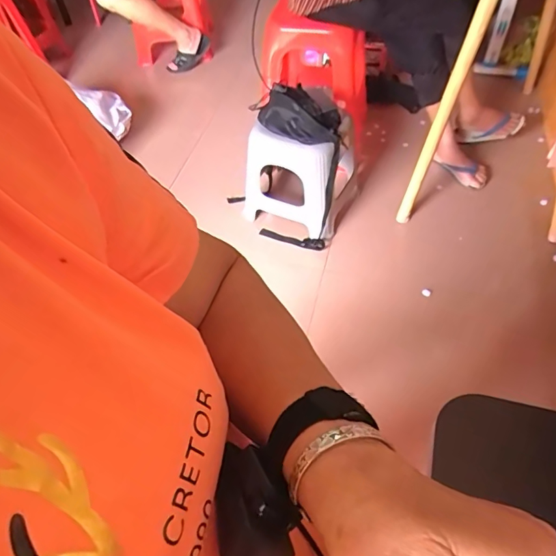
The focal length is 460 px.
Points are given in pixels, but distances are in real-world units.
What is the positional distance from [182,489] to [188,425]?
27 mm

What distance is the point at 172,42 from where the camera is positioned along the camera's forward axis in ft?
6.86

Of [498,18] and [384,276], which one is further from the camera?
[498,18]

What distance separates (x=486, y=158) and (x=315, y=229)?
2.405 ft

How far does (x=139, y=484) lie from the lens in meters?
0.19

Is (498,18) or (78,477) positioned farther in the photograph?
(498,18)

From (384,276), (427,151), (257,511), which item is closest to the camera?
(257,511)

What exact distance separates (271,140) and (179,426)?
3.989 ft

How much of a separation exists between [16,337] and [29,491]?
0.176 ft

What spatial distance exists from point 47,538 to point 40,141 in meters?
0.15

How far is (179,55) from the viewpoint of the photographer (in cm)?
214.0

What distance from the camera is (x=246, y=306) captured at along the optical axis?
0.32 meters

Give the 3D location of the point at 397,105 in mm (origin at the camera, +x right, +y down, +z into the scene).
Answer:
(515, -742, 2015)

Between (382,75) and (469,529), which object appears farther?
(382,75)

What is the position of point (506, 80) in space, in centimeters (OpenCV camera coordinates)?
(100.6, -86.5, 205.2)

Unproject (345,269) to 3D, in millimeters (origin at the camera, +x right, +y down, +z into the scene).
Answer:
(230, -28, 1580)

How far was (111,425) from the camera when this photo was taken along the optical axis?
18.6cm

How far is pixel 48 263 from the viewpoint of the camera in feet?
0.62

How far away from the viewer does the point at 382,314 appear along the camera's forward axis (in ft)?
4.93

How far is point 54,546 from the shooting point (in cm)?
15.5

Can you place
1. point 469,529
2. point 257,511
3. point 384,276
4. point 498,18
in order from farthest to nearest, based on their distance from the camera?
point 498,18
point 384,276
point 257,511
point 469,529

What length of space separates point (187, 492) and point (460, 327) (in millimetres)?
1368

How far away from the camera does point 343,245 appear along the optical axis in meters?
1.61
